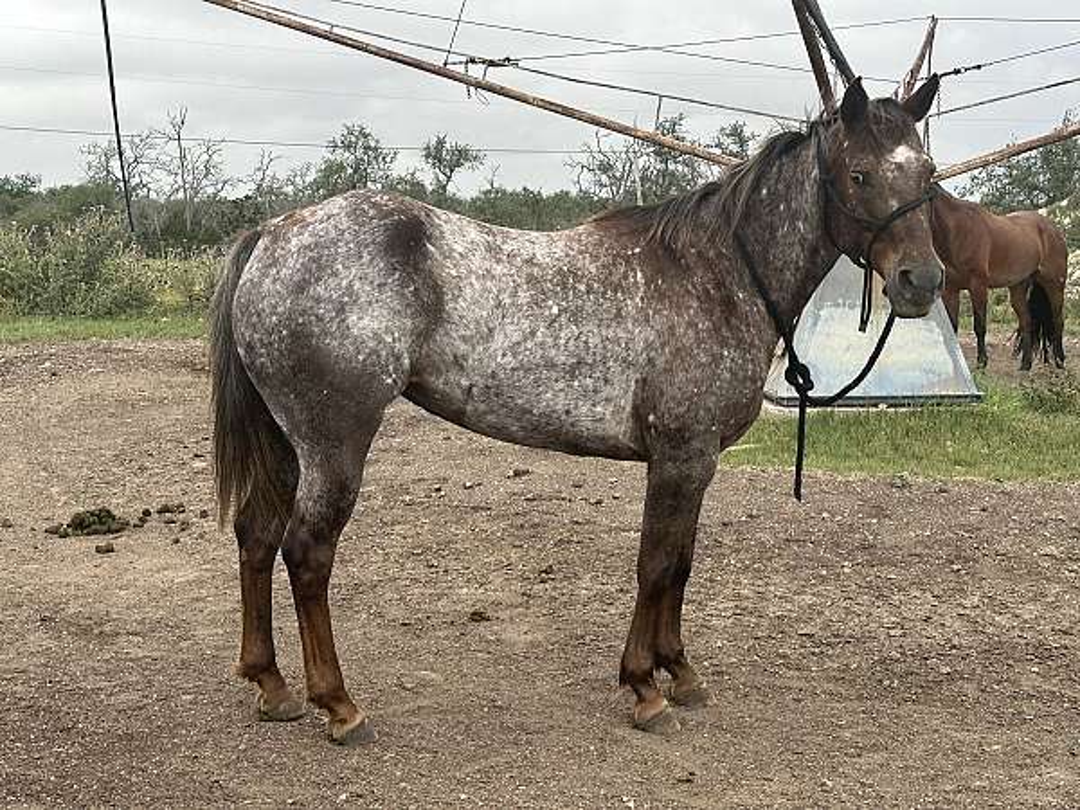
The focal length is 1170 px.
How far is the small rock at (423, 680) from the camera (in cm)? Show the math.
Edge pixels: (398, 682), (442, 677)
Actual size ≈ 17.6 cm
Size in pixels = √((442 − 398)² + (682 − 677)²) = 44 px
Distance = focal length × actual size ÷ size in pixels = 1170 × 17.6 ÷ 44 = 468.0 cm
